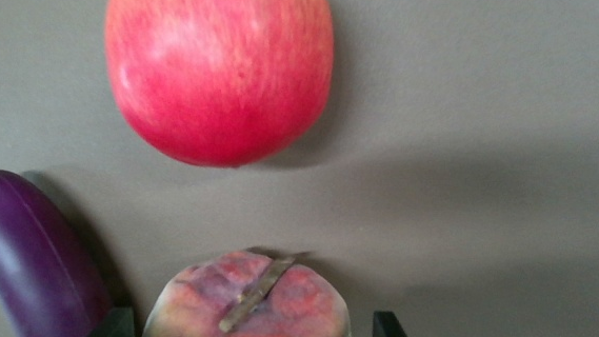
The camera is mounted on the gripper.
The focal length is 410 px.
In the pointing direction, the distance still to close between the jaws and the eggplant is 0.5 inches.
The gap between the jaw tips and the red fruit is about 4.3 inches.
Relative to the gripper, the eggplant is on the left.
